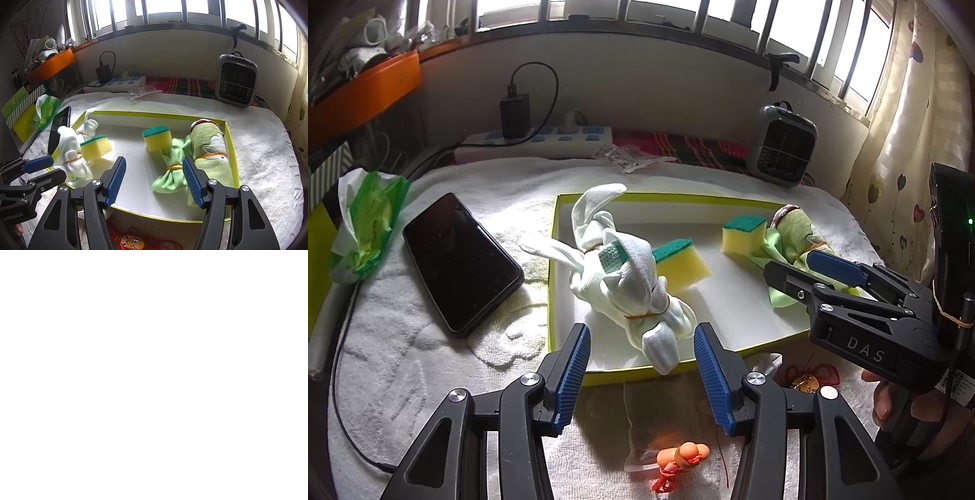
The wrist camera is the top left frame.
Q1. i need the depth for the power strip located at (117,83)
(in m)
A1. Around 0.371 meters

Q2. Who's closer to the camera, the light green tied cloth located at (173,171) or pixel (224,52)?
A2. The light green tied cloth located at (173,171)

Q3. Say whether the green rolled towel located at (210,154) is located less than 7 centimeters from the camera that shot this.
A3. No

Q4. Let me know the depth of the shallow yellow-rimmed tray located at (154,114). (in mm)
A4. Around 197 millimeters

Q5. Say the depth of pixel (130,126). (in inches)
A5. Around 8.8 inches

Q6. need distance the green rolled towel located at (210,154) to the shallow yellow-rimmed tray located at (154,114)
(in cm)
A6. Around 11.1 centimeters

